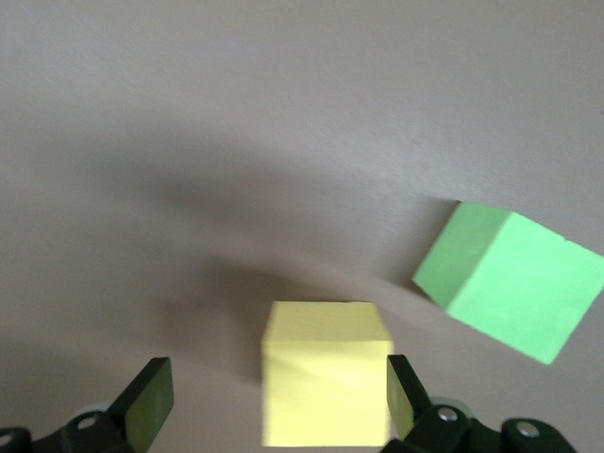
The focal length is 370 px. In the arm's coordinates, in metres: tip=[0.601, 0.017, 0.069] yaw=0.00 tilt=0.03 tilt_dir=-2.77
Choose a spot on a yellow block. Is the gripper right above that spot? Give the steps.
Yellow block: pixel (325, 374)
Spot straight below the gripper: (284, 337)
Offset right in the picture ≈ 0.020 m
Offset up in the picture ≈ -0.018 m
Picture right, in the arm's axes = (cos(yaw), sin(yaw)) = (cos(0.00), sin(0.00)) = (1.000, 0.000)
Picture up, in the arm's axes = (-sin(yaw), cos(yaw)) = (0.000, 1.000)
Move = offset right · picture right + offset up · picture up = 0.020 · (1.000, 0.000) + (-0.018) · (0.000, 1.000) = (0.020, -0.018) m
Goal = tip + move = (0.601, 0.017) + (0.020, -0.018) = (0.621, -0.001) m
Length of the move = √(0.020² + (-0.018)²) = 0.027 m
Lined up (within 0.02 m)? 0.027 ≥ 0.02, so no
